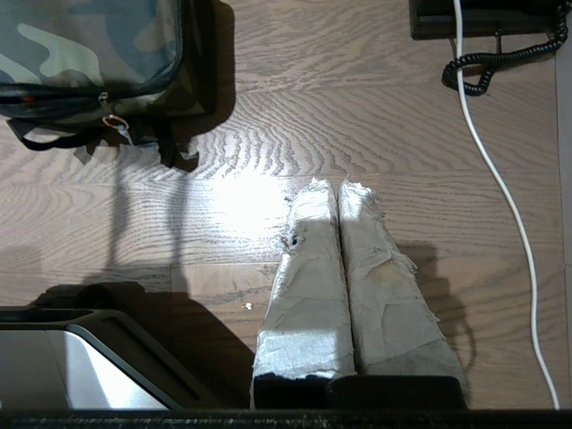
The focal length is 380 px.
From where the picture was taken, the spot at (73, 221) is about 62 centimetres away.
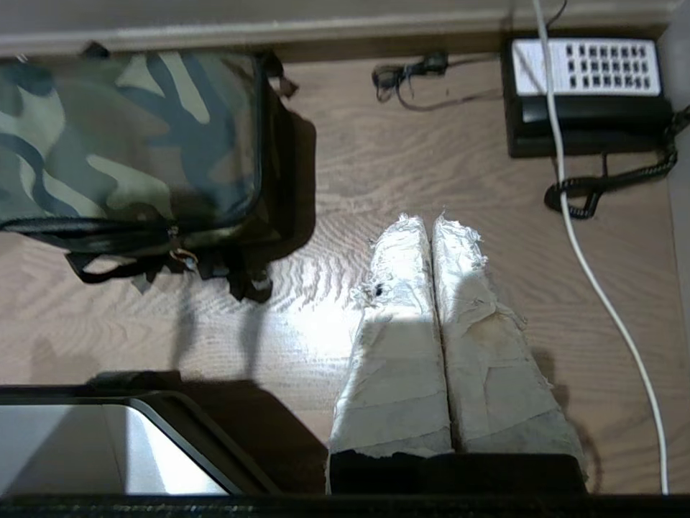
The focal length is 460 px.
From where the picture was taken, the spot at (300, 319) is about 64 centimetres away.
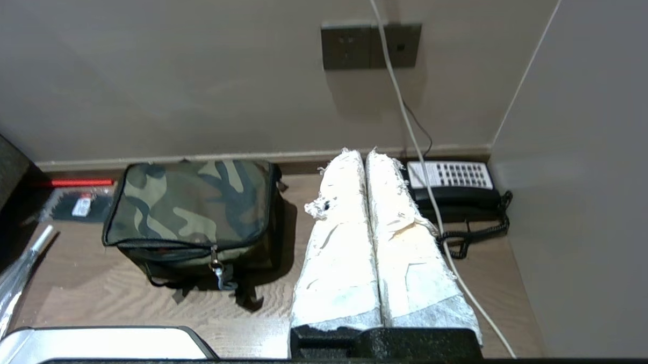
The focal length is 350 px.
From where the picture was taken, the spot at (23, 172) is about 85 centimetres away.
